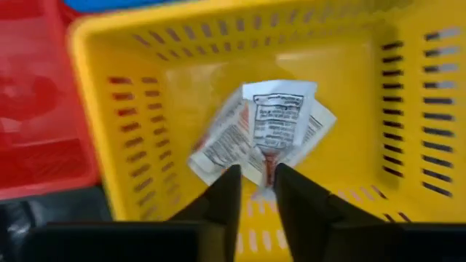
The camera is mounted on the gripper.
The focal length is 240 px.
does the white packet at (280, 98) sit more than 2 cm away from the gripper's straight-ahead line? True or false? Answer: True
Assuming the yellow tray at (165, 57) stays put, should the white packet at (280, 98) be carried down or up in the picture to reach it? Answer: Up
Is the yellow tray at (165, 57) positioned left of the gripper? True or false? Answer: True
